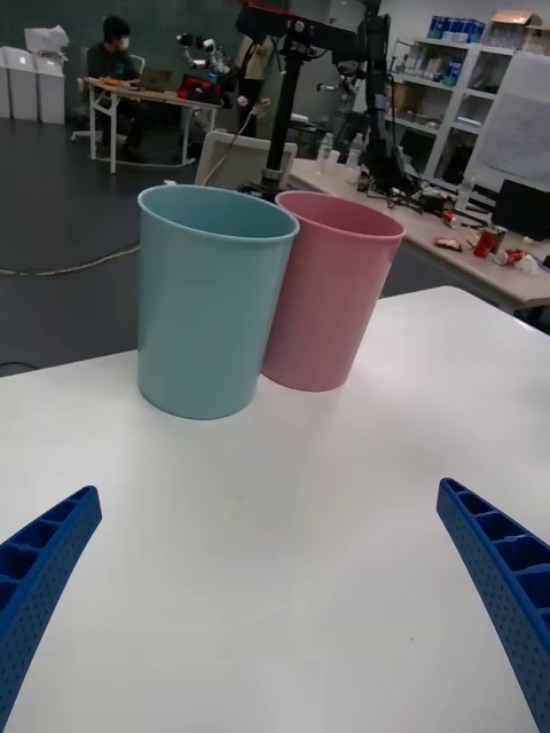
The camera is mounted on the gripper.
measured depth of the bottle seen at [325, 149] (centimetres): 253.1
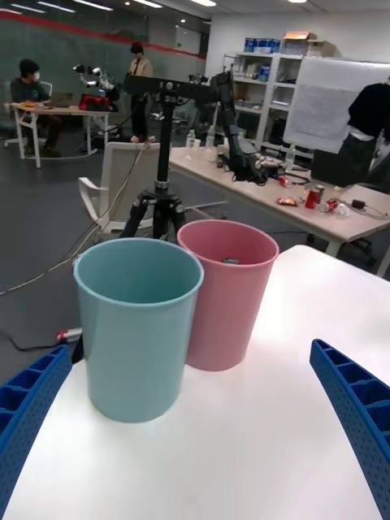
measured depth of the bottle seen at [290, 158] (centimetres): 246.7
